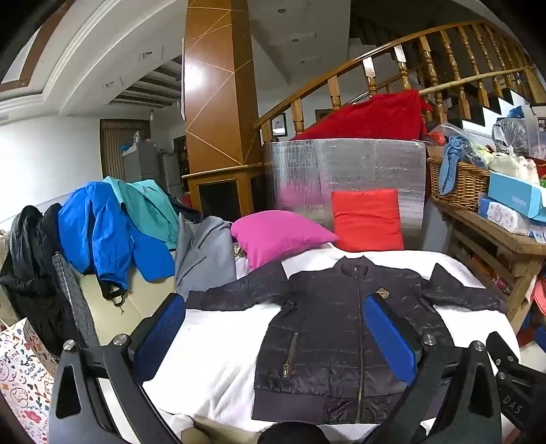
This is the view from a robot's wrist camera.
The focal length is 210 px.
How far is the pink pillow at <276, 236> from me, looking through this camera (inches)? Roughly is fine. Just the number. 33
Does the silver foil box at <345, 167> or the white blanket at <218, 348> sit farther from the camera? silver foil box
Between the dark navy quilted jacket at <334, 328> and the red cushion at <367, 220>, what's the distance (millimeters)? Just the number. 765
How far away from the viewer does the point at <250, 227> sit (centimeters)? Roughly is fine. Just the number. 92
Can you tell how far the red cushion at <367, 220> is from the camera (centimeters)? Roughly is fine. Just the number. 110
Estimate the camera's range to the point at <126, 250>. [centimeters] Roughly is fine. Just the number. 58
